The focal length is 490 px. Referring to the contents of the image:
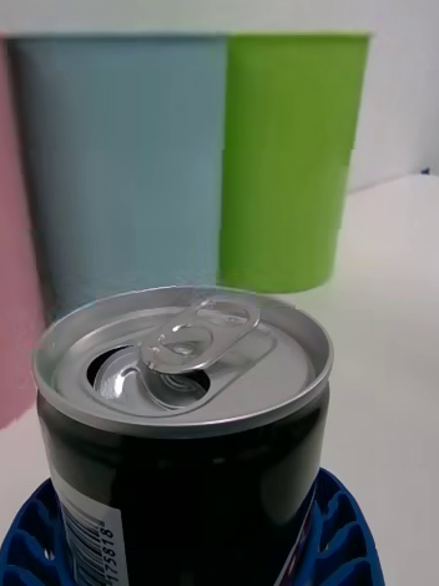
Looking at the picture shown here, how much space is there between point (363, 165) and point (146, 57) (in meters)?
0.56

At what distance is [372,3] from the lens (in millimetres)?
645

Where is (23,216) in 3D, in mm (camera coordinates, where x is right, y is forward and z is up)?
(-121, 296, 47)

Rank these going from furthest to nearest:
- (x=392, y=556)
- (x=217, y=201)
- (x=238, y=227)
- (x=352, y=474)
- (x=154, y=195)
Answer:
(x=238, y=227) > (x=217, y=201) > (x=154, y=195) > (x=352, y=474) > (x=392, y=556)

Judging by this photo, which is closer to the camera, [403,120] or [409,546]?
[409,546]

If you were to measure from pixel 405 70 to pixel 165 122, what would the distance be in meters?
0.59

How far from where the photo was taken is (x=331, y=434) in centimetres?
30.6

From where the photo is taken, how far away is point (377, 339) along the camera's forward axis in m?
0.41

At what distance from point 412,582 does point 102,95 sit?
302 millimetres

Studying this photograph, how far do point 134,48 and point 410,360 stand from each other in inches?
11.42

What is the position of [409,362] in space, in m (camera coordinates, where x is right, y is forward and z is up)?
(0.145, 0.379, -0.053)

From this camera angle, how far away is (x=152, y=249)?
347 mm

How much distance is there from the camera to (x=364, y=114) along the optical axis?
0.73 m

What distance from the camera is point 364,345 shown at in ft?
1.31

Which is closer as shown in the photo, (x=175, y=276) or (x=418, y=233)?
(x=175, y=276)

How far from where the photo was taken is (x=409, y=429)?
0.31 m

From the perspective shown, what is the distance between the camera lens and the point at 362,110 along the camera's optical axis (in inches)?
28.36

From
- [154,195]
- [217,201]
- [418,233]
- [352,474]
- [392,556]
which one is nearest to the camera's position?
[392,556]

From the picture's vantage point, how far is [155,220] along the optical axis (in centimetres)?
33.7

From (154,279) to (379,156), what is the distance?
57.4cm

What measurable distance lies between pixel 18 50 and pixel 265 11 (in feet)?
1.10

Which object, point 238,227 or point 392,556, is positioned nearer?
point 392,556

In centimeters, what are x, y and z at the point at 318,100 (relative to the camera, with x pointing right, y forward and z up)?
(7.9, 40.4, 15.5)
